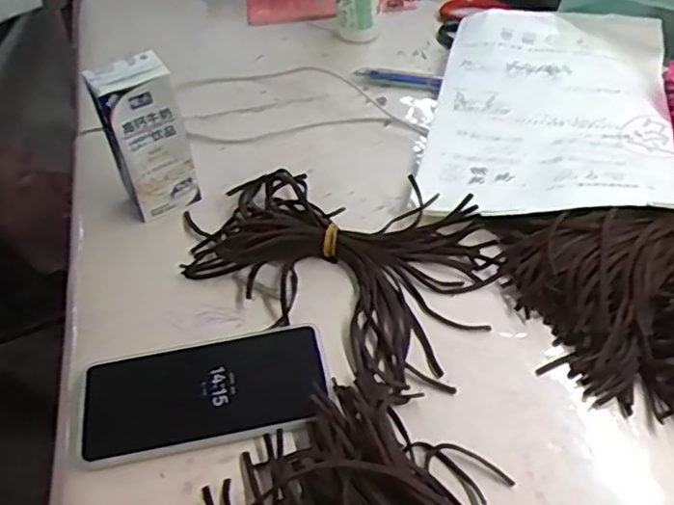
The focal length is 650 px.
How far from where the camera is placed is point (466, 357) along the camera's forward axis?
45.1 centimetres

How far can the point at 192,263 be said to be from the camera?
510 millimetres

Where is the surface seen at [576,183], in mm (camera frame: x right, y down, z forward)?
(189, -55, 510)

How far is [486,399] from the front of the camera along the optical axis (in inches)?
16.98

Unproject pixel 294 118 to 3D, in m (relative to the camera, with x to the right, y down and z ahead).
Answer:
(-0.042, -0.133, 0.640)

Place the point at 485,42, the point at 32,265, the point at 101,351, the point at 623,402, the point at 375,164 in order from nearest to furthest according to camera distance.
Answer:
the point at 623,402, the point at 101,351, the point at 375,164, the point at 485,42, the point at 32,265

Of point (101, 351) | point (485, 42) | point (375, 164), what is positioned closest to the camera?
point (101, 351)

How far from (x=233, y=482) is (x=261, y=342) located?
10.0 centimetres

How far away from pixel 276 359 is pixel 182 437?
80 mm

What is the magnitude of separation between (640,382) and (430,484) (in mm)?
165

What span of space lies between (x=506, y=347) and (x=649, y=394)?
95 millimetres

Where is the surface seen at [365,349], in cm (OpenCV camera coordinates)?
(2.0, 6.9, 45.8)

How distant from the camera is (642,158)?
1.788 feet

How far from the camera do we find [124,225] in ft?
1.83

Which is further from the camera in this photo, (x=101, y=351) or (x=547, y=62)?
(x=547, y=62)

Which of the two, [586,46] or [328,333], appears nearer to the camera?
[328,333]

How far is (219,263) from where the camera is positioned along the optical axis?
502mm

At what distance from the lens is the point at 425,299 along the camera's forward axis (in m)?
0.48

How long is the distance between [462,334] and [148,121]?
283 mm

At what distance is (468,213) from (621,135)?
0.17 m

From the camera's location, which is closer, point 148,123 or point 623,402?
point 623,402

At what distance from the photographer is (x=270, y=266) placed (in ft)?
1.65

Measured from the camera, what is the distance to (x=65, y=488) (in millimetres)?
402
